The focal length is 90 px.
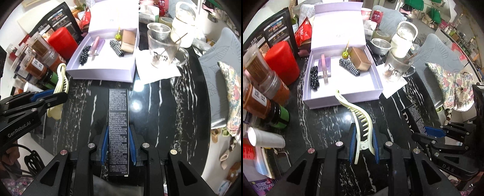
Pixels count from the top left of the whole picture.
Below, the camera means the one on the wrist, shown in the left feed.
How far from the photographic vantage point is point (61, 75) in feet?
0.420

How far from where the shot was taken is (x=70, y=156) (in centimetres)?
6.3

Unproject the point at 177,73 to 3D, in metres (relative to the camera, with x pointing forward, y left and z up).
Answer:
(0.234, -0.179, 0.091)

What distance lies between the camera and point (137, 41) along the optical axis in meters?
0.257

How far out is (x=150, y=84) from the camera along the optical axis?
0.244m

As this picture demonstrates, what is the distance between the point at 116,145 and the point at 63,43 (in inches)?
16.13

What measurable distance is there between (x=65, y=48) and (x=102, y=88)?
261mm

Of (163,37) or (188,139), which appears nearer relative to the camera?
(188,139)

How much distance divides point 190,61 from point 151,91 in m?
0.211

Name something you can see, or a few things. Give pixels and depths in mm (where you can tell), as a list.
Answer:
- cream clip [61, 78]: 125 mm
- glass mug [162, 46]
- long black carton [118, 128]: 106 mm

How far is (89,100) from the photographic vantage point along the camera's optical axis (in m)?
0.270

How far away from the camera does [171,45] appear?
14.7cm

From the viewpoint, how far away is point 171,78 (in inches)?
9.20

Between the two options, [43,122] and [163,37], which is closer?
[163,37]

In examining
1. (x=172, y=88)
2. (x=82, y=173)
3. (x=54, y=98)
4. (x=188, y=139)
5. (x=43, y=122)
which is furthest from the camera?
(x=43, y=122)

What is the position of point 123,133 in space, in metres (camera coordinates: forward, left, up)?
(0.104, -0.005, -0.036)

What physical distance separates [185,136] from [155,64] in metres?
0.216

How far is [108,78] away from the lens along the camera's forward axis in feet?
0.862
